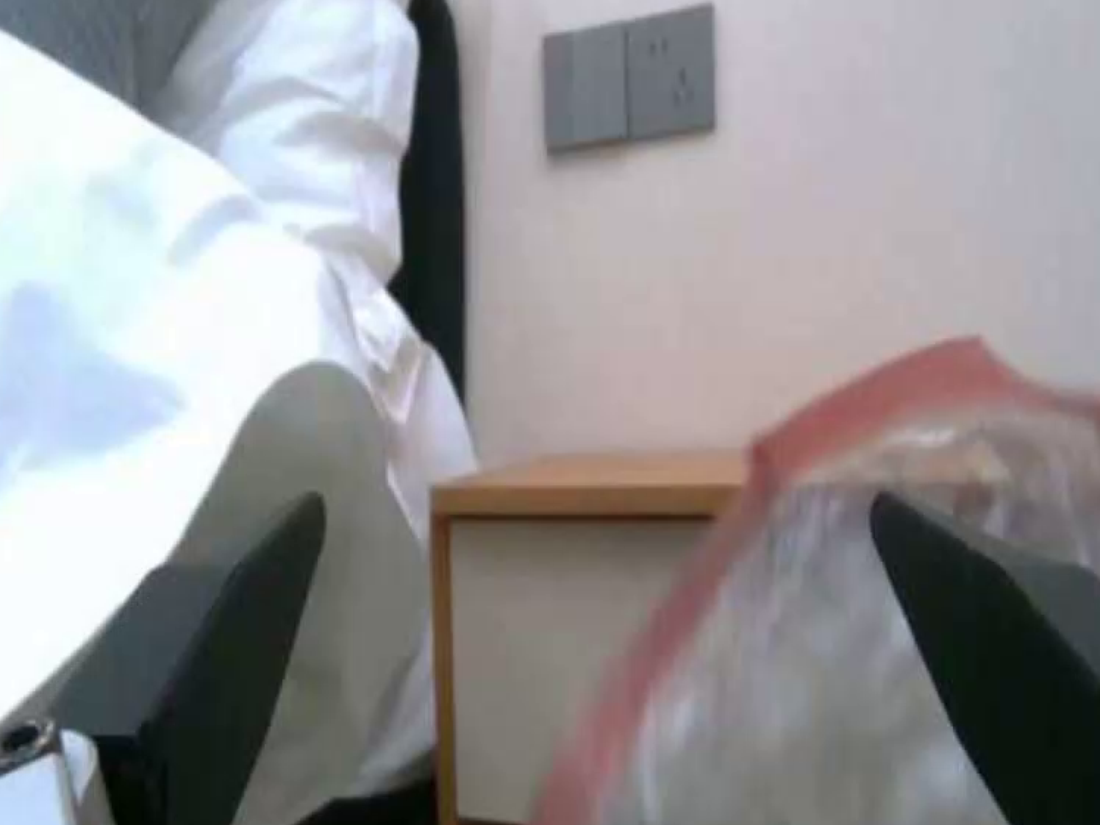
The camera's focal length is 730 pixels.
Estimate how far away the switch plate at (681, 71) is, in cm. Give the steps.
Physical size ≈ 8.5 cm
Opposite edges: (627, 72), (713, 71)
Apparent size = √((713 − 627)² + (72 − 71)²) = 86 px
Distance from the camera = focal length × physical size ÷ apparent size = 730 × 8.5 ÷ 86 = 72.2 cm
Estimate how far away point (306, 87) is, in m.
0.60
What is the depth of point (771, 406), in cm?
71.3
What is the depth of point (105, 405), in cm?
17.2
